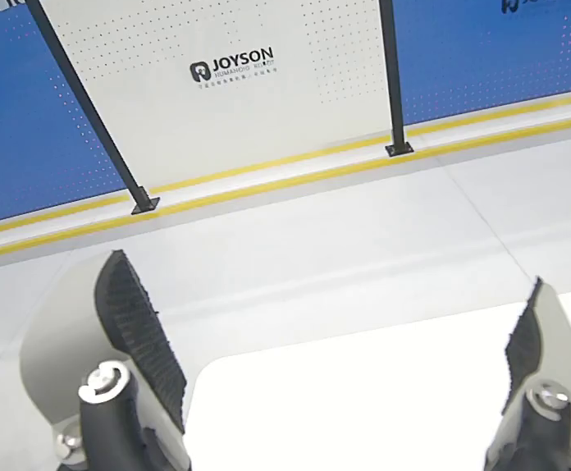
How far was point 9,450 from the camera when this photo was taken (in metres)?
1.23

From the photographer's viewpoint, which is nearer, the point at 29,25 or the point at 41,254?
the point at 29,25

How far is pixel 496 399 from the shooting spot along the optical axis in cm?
34.6

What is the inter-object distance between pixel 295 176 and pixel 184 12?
33.81 inches

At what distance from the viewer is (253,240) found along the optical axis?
1778 millimetres

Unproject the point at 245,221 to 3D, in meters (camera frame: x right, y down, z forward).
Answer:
(-0.184, -0.065, 1.915)

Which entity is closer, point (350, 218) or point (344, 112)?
point (350, 218)

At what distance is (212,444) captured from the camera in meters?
0.41

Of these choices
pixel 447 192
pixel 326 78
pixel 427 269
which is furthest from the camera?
pixel 326 78

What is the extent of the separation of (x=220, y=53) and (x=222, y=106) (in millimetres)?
239

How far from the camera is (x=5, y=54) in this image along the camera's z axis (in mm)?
1800

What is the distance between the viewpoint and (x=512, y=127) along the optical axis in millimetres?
1980

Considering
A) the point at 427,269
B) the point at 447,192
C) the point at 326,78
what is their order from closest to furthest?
the point at 427,269
the point at 447,192
the point at 326,78

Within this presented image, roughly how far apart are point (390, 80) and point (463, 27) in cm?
41.7

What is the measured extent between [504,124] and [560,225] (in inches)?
33.91

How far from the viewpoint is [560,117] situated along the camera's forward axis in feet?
6.41

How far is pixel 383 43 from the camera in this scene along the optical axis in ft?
6.15

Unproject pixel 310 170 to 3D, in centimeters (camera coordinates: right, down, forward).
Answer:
(13.4, -34.4, 212.2)

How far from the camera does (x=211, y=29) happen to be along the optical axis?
183.3cm

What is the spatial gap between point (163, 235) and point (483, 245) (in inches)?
56.95

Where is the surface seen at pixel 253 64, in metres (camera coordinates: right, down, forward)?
(-0.143, -0.795, 1.928)

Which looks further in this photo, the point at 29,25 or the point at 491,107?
the point at 491,107

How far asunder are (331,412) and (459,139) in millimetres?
1973
